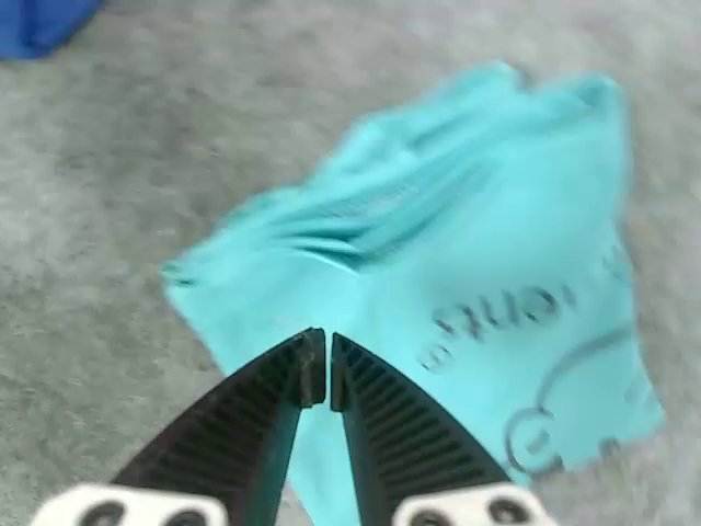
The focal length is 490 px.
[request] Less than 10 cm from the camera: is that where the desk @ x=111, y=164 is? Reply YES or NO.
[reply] NO
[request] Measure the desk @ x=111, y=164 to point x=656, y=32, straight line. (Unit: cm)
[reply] 19.6 cm
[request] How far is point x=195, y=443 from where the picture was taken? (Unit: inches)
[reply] 3.5 in
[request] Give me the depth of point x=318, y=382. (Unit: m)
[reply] 0.124 m
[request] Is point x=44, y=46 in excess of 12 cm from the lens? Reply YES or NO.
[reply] YES
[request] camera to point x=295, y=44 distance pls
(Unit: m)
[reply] 0.167 m
